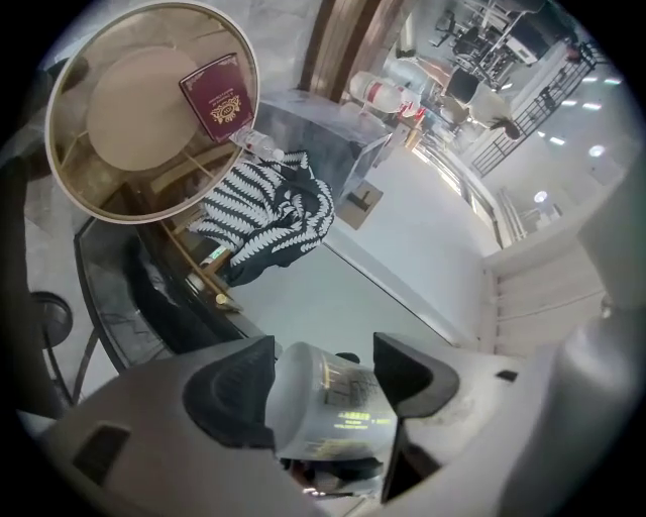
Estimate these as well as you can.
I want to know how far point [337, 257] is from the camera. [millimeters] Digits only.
1236
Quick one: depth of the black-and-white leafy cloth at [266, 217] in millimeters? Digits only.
601
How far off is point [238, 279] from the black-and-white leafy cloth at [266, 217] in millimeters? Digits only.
272
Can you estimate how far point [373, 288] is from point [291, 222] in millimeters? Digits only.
910
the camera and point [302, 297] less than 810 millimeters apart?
No
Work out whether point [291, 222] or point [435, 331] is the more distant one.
point [435, 331]
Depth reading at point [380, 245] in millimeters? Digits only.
1109
